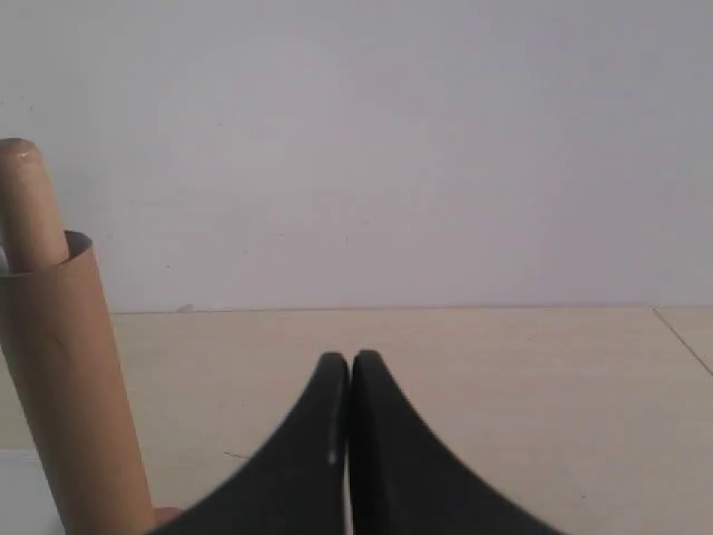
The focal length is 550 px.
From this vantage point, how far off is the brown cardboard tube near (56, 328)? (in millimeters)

257

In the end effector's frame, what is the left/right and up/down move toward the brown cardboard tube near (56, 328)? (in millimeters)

left by 136 and down by 54

